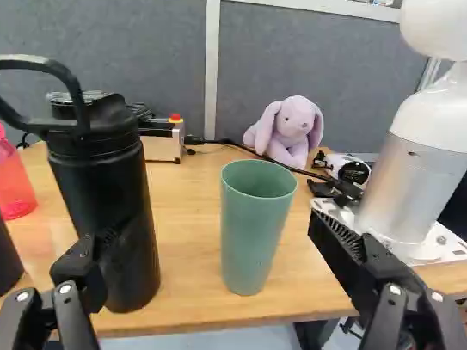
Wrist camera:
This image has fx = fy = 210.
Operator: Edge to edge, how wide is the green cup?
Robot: 0.070 m.
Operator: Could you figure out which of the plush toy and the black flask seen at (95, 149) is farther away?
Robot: The plush toy.
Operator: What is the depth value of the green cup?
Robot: 0.282 m.
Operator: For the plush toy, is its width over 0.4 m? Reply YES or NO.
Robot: NO.
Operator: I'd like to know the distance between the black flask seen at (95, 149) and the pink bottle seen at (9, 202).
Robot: 0.343 m.
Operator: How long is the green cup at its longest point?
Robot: 0.176 m.
